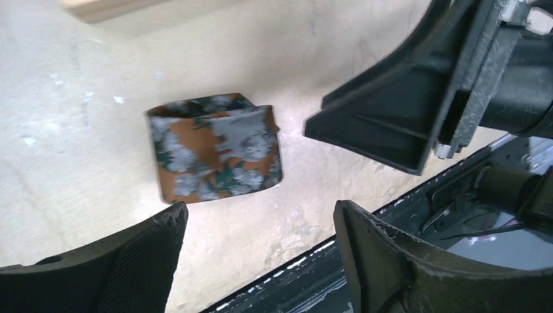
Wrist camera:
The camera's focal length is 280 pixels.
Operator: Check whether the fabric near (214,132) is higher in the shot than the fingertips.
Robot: Yes.
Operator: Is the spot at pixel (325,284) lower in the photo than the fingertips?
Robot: Yes.
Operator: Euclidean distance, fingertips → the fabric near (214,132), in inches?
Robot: About 3.0 inches.
